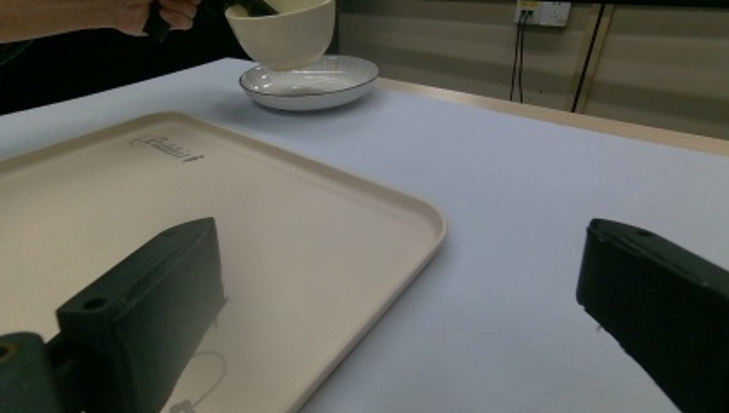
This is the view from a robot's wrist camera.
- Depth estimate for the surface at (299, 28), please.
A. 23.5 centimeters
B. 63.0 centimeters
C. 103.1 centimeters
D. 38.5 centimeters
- D
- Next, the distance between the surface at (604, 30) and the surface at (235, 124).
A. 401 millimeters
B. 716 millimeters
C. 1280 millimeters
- C
